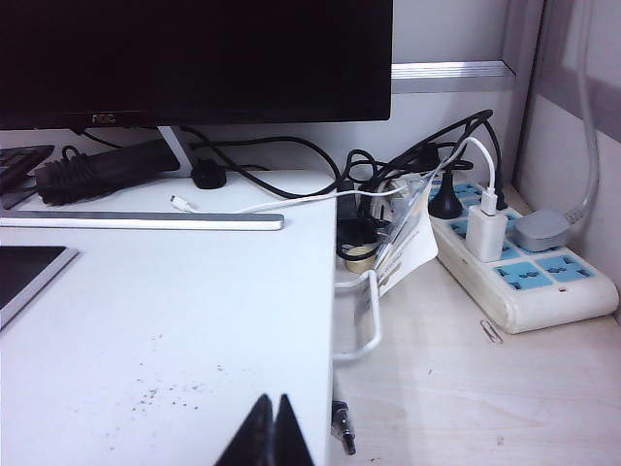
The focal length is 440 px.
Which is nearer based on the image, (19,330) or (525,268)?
(19,330)

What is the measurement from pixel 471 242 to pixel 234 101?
0.252m

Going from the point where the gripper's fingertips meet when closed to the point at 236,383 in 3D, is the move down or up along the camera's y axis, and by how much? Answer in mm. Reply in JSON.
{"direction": "down", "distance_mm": 48}

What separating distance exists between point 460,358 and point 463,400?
40mm

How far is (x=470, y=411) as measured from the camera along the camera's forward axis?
29.3cm

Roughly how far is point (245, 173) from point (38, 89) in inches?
8.39

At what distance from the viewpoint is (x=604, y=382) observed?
31.2 centimetres

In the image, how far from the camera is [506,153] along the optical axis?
594 millimetres

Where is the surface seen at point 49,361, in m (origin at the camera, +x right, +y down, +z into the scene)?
(-0.160, 0.078, 0.266)

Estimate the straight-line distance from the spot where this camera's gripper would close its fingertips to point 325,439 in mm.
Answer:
135

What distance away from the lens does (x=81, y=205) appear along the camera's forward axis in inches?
18.61

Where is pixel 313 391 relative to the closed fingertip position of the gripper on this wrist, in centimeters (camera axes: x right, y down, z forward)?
(0.8, 5.0, 14.4)

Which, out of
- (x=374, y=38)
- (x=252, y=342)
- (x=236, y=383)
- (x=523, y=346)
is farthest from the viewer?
(x=374, y=38)

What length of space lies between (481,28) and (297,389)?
1.647 ft

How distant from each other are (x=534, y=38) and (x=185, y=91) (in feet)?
1.332

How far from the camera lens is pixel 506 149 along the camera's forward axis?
1.939 feet

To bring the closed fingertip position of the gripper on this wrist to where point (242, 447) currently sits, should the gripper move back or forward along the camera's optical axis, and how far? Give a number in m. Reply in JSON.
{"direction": "back", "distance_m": 0.018}

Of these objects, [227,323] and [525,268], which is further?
[525,268]

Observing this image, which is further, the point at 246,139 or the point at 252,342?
the point at 246,139

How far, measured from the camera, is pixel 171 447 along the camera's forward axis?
0.700ft

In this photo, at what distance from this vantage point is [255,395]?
0.783 ft

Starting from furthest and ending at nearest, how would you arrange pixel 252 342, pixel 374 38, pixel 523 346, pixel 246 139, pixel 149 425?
pixel 246 139, pixel 374 38, pixel 523 346, pixel 252 342, pixel 149 425

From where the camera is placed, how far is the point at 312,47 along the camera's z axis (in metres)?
0.383

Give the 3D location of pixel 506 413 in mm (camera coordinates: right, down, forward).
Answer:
(125, 119, 291)

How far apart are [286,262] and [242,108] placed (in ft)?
0.523

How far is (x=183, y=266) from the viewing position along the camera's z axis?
355mm

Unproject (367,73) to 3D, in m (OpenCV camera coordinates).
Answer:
(0.045, -0.140, 0.392)
